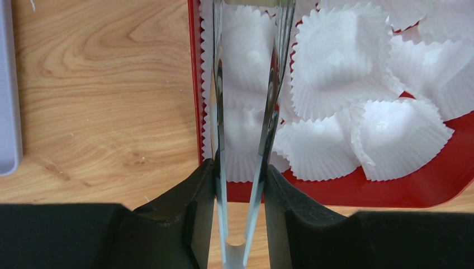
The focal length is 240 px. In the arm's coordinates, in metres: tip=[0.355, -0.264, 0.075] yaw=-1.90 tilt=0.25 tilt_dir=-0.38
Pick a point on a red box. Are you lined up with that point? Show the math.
Red box: pixel (391, 196)
Where the gripper would land: (240, 119)
Gap right in the image ≈ 0.117 m
Gap up in the image ≈ -0.043 m
Image right, in the arm's axes = (cos(yaw), sin(yaw)) = (cos(-1.90), sin(-1.90)) = (-0.323, -0.946)
Image up, in the arm's axes = (-sin(yaw), cos(yaw)) = (0.946, -0.323)
Move = gap right * image right + gap up * image up = 0.117 * (-0.323, -0.946) + (-0.043) * (0.946, -0.323) = (-0.078, -0.097) m
Target = tip + move = (0.355, -0.264) + (-0.078, -0.097) = (0.277, -0.361) m
Length of the move = sqrt((-0.078)^2 + (-0.097)^2) = 0.124 m
Lined up (within 0.02 m)? 0.124 >= 0.02, so no
